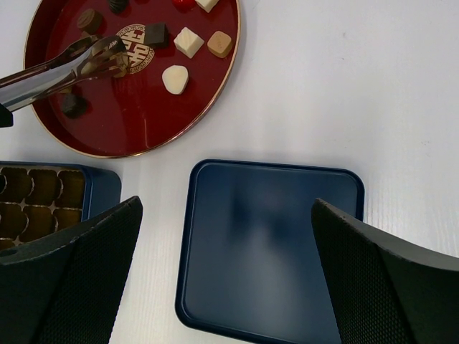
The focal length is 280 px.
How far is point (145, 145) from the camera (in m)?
0.345
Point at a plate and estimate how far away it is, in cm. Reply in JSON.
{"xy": [136, 122], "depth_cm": 35.3}
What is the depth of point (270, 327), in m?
0.291
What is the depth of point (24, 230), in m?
0.323
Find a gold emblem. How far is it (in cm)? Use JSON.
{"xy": [136, 44], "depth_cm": 36.8}
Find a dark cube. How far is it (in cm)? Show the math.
Location: (154, 34)
Edges: (155, 23), (155, 48)
Apparent span = 48 - 23 = 25 px
Real span ≈ 2.9 cm
Depth = focal length × real span / apparent span = 280 × 2.9 / 25 = 32.5 cm
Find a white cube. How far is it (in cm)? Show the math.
Location: (188, 41)
Edges: (177, 34), (198, 50)
Apparent span = √((198 - 177)² + (50 - 34)²) = 26 px
Real span ≈ 3.0 cm
Depth = focal length × real span / apparent span = 280 × 3.0 / 26 = 32.3 cm
